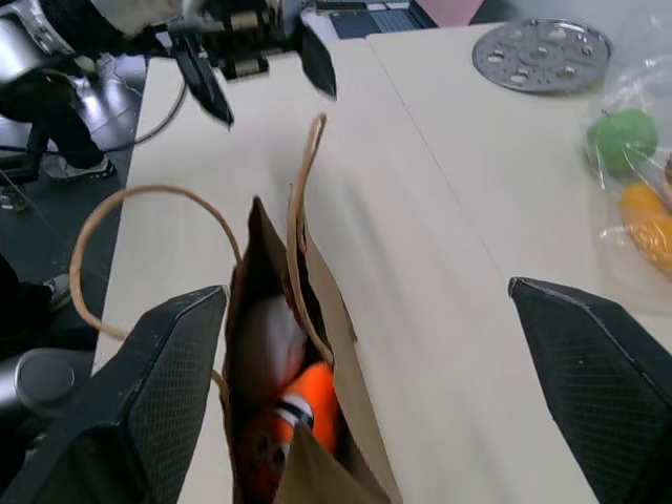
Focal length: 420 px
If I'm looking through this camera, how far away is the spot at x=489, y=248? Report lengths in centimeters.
I'd say 43.4 cm.
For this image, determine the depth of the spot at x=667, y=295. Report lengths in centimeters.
Around 39.8 cm.
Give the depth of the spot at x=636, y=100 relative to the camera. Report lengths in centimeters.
Depth: 49.0 cm.
